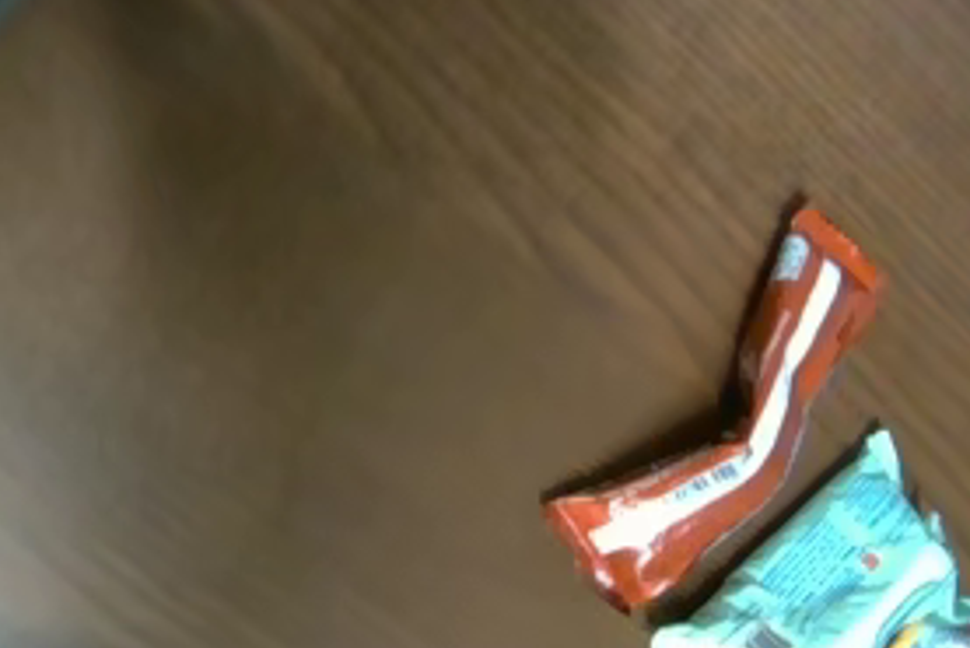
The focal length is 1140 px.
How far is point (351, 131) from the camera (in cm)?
38.5
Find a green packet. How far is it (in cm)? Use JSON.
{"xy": [849, 572], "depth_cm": 41.1}
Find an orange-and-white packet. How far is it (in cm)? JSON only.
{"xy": [646, 527], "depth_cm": 39.3}
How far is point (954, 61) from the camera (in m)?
0.453
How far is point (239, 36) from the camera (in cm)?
37.4
